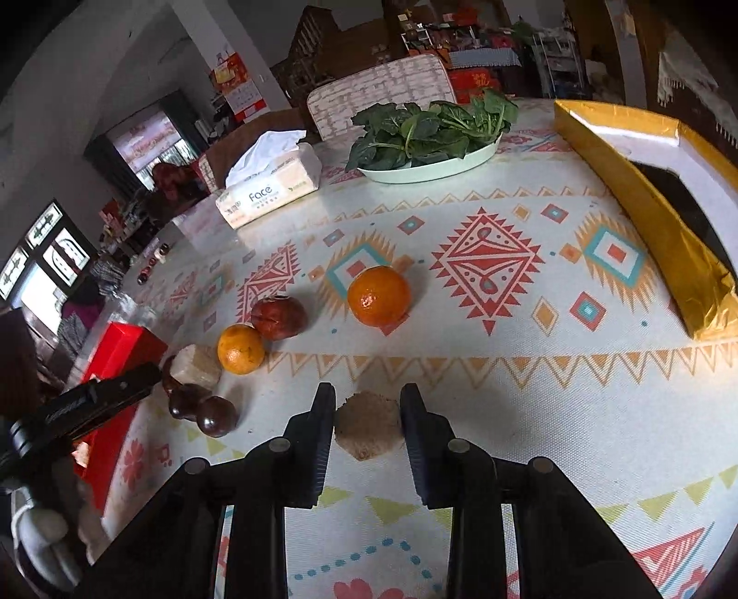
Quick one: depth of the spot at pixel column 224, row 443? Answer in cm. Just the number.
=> 15.4
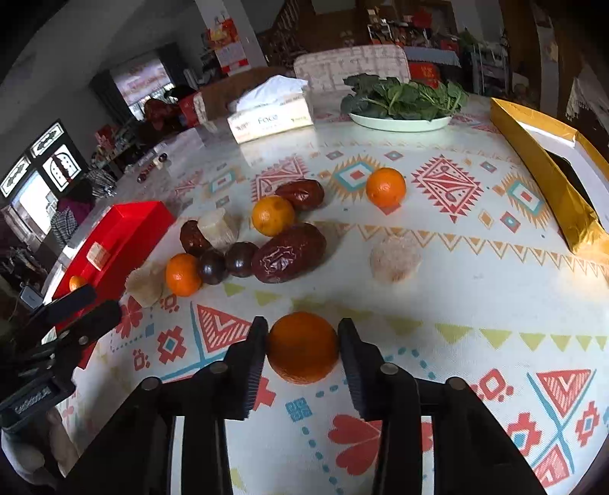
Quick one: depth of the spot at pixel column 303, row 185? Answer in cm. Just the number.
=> 18.2
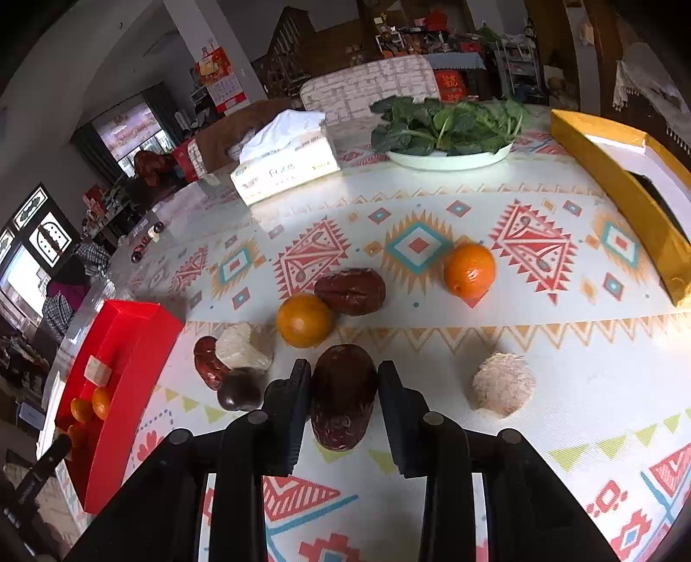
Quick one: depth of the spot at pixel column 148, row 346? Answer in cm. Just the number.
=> 19.2
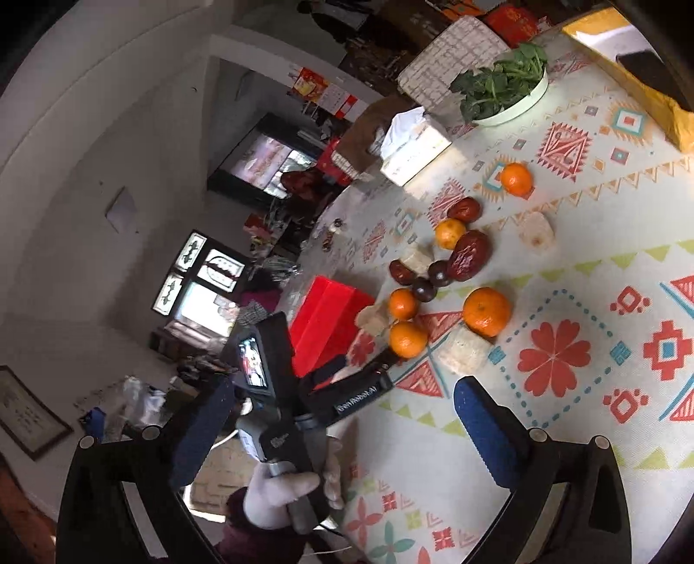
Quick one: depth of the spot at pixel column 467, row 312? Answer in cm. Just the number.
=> 17.8
